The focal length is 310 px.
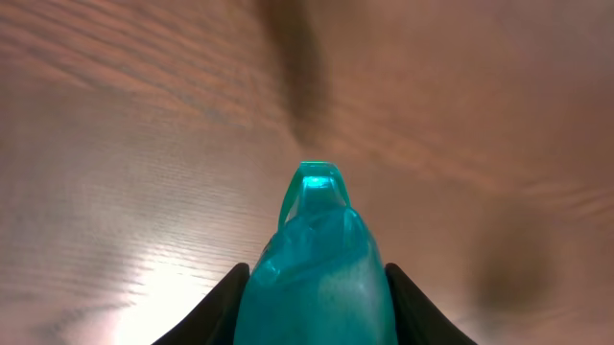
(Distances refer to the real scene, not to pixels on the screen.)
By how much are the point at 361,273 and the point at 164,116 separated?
24.3 centimetres

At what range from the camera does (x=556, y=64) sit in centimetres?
39.1

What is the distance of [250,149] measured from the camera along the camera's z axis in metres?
0.29

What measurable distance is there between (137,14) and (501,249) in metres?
0.50

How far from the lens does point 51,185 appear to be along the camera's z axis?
0.823 feet

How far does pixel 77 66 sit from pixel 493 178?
0.45 metres

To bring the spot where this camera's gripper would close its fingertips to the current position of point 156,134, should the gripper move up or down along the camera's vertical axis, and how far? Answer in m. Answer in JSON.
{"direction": "up", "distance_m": 0.067}

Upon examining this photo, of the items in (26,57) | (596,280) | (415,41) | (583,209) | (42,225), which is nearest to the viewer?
(26,57)

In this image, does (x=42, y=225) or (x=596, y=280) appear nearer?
(x=42, y=225)

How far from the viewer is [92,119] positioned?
0.822 feet

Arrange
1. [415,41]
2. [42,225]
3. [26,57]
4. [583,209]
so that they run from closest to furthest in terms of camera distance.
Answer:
[26,57]
[42,225]
[415,41]
[583,209]

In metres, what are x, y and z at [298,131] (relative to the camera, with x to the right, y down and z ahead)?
(-0.011, -0.041, 0.306)

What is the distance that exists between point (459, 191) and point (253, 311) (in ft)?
1.20

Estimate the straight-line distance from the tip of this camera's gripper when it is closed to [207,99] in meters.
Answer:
0.22

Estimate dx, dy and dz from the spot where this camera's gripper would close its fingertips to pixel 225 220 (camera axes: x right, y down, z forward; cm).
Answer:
(-8.0, 1.2, 20.6)

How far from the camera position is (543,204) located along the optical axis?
43.4 centimetres

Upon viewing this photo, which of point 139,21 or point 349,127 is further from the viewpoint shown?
point 349,127

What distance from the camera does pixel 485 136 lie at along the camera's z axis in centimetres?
37.8

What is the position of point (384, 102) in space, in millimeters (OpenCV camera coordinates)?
(78, -75, 327)

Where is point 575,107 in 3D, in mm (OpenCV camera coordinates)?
(359, -89, 416)

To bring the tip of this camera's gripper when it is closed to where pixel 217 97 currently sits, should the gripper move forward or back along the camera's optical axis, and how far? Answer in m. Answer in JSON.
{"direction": "forward", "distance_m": 0.181}

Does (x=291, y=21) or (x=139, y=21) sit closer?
(x=139, y=21)

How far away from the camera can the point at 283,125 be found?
30.0cm

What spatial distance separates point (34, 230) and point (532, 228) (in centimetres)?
57.4

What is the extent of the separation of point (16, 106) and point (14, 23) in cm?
6.0

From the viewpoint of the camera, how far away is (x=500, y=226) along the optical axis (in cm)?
41.6

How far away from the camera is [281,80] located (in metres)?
0.29
